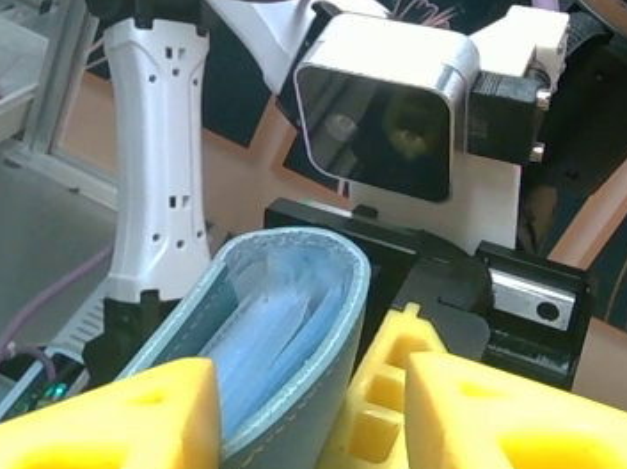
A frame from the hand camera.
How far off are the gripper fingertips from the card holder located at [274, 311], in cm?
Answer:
3.2 centimetres
